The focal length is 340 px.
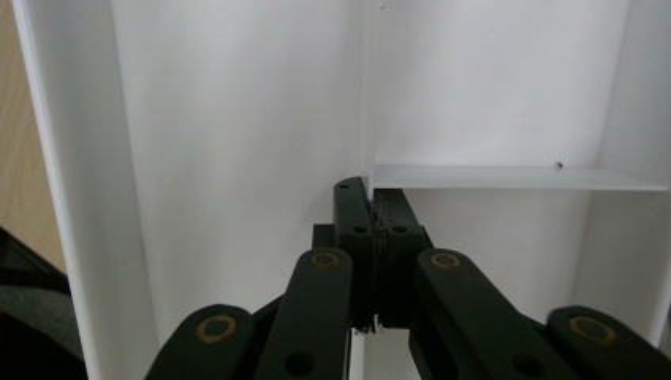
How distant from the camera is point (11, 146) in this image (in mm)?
358

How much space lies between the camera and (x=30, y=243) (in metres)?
0.369

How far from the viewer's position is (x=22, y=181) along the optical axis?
1.182 ft

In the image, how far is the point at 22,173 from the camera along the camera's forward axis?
14.13 inches

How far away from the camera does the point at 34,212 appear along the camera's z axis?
0.362 meters

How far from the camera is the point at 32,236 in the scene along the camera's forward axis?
36.7 centimetres
